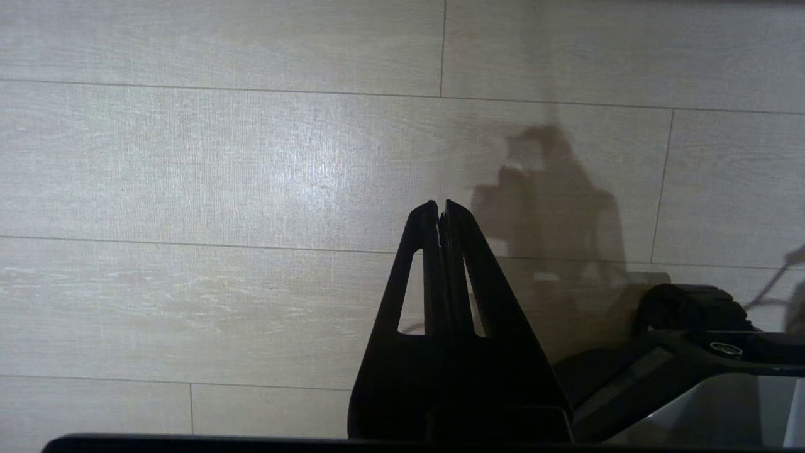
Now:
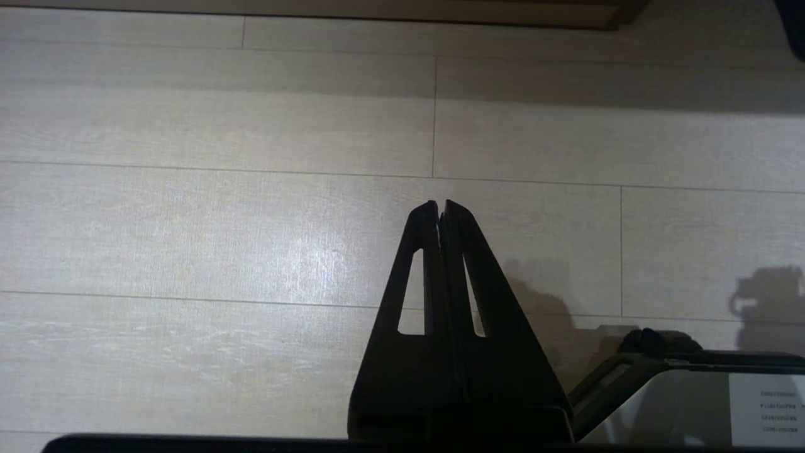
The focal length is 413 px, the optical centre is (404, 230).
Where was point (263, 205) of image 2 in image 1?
[235, 132]
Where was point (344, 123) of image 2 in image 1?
[329, 23]
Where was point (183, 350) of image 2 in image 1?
[164, 298]
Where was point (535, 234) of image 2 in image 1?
[562, 168]
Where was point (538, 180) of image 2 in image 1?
[572, 101]
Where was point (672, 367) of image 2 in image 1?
[729, 369]
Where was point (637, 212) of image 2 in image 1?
[688, 141]
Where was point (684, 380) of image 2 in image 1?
[739, 384]
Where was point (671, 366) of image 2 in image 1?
[728, 367]
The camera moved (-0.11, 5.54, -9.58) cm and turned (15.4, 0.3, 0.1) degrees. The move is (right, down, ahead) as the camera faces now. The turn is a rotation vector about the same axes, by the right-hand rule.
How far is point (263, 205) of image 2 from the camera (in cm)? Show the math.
Match in image 1: (235, 132)
Lens distortion: small
Corrected for the turn = (235, 132) rotated by (-15.4, -0.3, -0.1) degrees = (237, 245)
Shift in y = 245 - 205 = 40 px
Pixels from centre = 245 - 230 = 15 px
Depth = (focal length * move down - pixels from centre * move ahead) / shift = (413 * 5.54 - 15 * (-9.58)) / 40 = (2288.02 - (-143.7)) / 40 = 2431.72 / 40 = 60.8 cm
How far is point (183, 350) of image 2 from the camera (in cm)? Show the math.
Match in image 1: (164, 298)
Lens distortion: small
Corrected for the turn = (164, 298) rotated by (-15.4, -0.3, -0.1) degrees = (140, 421)
Shift in y = 421 - 350 = 71 px
Pixels from centre = 421 - 230 = 191 px
Depth = (focal length * move down - pixels from centre * move ahead) / shift = (413 * 5.54 - 191 * (-9.58)) / 71 = (2288.02 - (-1829.78)) / 71 = 4117.8 / 71 = 58.0 cm
